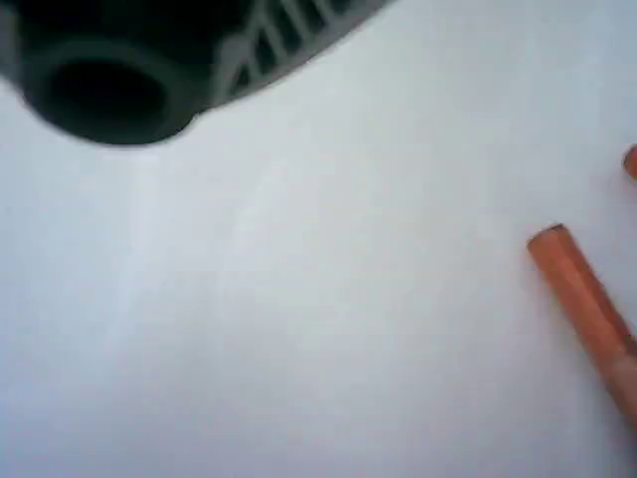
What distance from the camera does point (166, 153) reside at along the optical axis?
0.20m

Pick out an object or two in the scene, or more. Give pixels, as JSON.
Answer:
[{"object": "sleeve", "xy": [587, 299]}]

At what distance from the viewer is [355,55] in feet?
0.59
